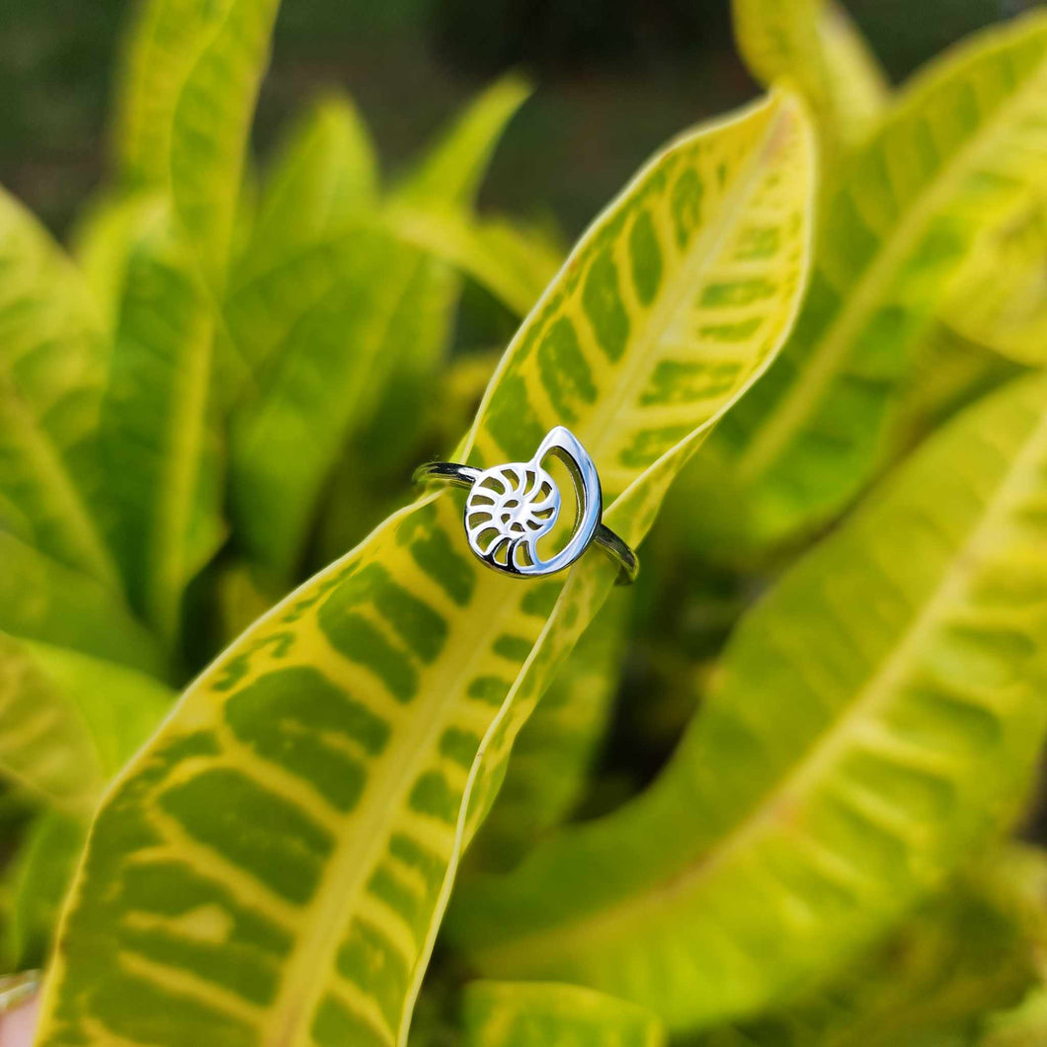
The out-of-focus leaf at <344, 347> — how wide is it in reality in meters?
about 0.027 m
Of the out-of-focus leaf at <344, 347> and the spiral shell design, which one is farther from the camera?
the out-of-focus leaf
How far into the scene is the pointed leaf at <161, 425>, counting from the camera in meters?
about 0.169 m
Let me check the distance from the pointed leaf at <161, 425> to the spiral shell design at <511, 513>. [meters]
about 0.076 m
